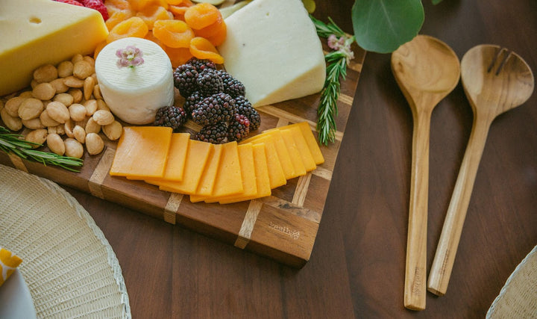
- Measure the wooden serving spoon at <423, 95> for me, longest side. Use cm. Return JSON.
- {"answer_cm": 24.1}
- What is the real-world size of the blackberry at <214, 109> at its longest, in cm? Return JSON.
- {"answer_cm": 3.4}
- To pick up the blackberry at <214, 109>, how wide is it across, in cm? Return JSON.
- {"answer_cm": 2.0}
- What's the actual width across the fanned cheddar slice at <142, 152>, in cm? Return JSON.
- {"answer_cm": 4.6}
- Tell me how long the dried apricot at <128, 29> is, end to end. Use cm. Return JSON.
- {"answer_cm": 3.3}
